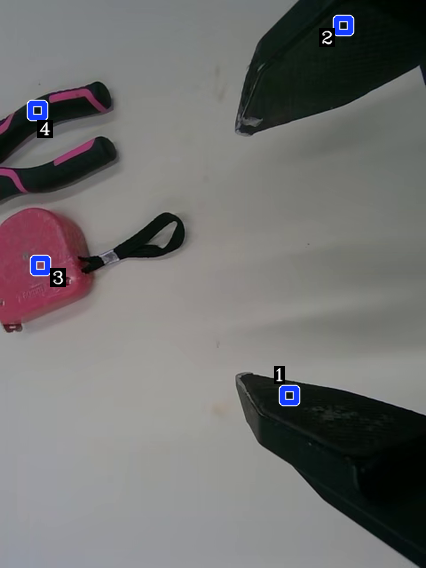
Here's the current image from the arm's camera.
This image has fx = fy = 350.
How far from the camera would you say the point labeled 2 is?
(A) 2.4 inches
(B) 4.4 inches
A
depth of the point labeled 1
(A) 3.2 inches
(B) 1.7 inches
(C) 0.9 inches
A
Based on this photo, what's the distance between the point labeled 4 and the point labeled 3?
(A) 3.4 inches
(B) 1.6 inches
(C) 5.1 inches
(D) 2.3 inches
A
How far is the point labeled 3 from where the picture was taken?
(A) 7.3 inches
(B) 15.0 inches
A
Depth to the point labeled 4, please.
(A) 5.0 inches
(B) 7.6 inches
B
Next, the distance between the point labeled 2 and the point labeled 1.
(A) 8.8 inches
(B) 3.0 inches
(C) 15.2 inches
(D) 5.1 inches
B
